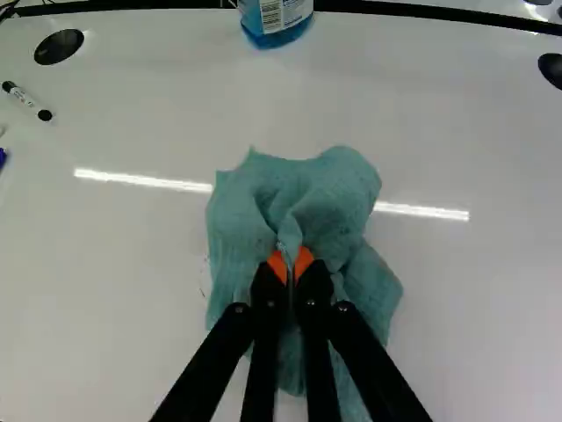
Can you measure the spray bottle at pixel x=274, y=19 to the table at pixel x=114, y=264?
Options: 18.2cm | 4.4cm | 36.9cm | 8.9cm
-> 36.9cm
Find the depth of the spray bottle at pixel x=274, y=19.
Options: 28.5cm | 112.4cm | 56.6cm
-> 28.5cm
The point at x=120, y=310 — depth?
Options: 20.8cm | 48.2cm | 73.4cm | 31.6cm
-> 20.8cm
How far away from the viewer does the point at x=121, y=346 sit?
Options: 19.8cm | 29.2cm
-> 19.8cm
How much distance lies between the point at x=121, y=346 and the point at x=57, y=226, point to point?
Options: 5.2cm | 9.2cm | 16.3cm | 2.9cm
-> 16.3cm
